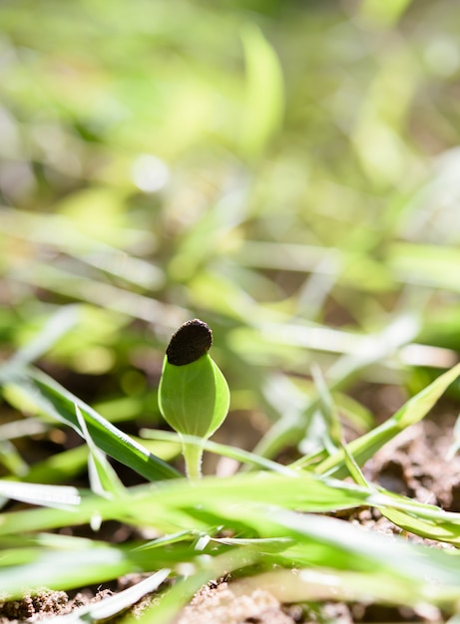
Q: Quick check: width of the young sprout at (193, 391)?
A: 14 mm
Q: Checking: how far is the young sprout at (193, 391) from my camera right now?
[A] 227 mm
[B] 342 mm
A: A
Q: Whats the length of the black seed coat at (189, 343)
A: 11 mm
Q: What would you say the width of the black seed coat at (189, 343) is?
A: 7 mm
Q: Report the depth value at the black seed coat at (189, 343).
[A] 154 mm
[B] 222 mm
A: B
